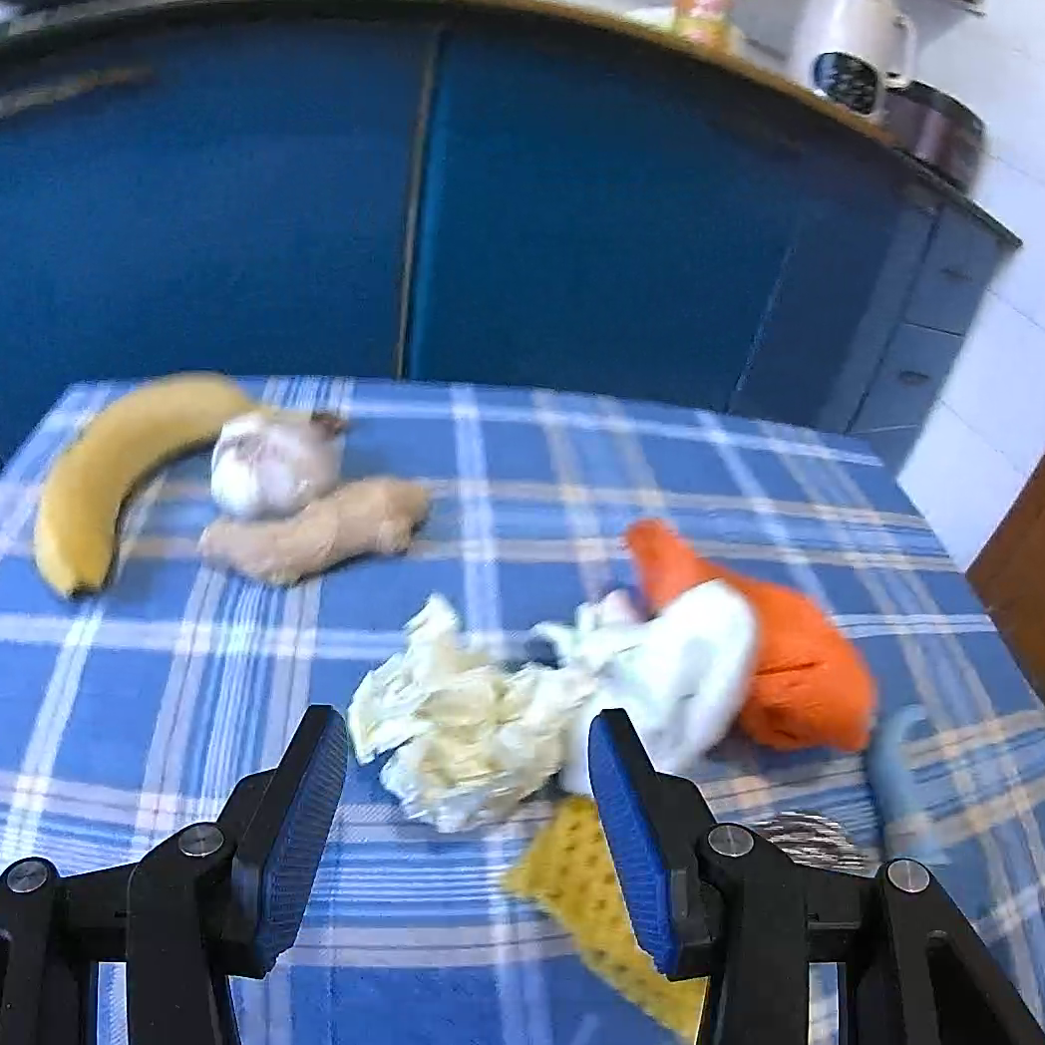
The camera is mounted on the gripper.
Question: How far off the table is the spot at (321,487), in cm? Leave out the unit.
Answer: 1.9

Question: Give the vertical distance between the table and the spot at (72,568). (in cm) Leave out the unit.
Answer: 2.0

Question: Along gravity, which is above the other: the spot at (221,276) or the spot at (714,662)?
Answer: spot at (714,662)

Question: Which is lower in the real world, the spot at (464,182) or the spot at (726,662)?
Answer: spot at (726,662)

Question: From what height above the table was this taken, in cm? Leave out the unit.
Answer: 17.4

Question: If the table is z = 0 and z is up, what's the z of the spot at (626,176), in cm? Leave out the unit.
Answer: 10.4

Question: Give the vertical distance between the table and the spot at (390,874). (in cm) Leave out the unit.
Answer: 0.0

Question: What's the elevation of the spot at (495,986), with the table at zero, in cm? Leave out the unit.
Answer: 0.0

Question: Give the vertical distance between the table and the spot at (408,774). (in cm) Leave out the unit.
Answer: 3.8

